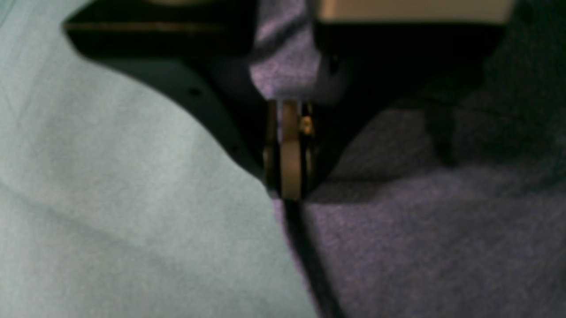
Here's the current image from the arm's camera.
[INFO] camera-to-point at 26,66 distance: 16 centimeters
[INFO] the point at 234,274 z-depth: 11 centimeters
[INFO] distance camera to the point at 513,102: 10 centimeters
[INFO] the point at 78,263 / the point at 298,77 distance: 15 centimeters
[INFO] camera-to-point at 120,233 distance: 12 centimeters
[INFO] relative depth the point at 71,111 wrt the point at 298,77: 3 centimeters
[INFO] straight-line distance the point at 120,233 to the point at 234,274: 6 centimeters
